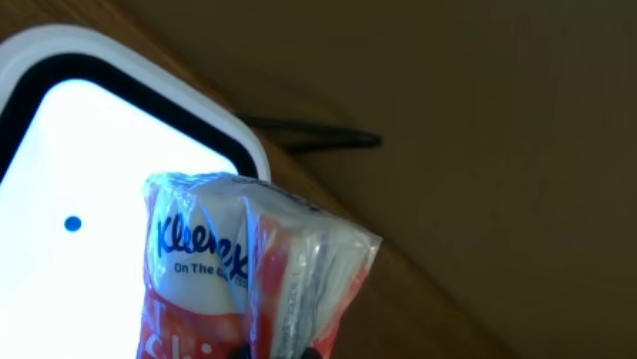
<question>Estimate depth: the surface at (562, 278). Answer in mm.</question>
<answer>Roughly 331 mm.</answer>
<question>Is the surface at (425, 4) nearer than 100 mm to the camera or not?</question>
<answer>No.</answer>
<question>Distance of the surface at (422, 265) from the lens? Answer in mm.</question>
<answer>Around 365 mm.</answer>
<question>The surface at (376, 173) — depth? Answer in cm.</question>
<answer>29.0 cm, roughly.</answer>
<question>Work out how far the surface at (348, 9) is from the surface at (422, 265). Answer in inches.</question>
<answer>8.7 in or so.</answer>
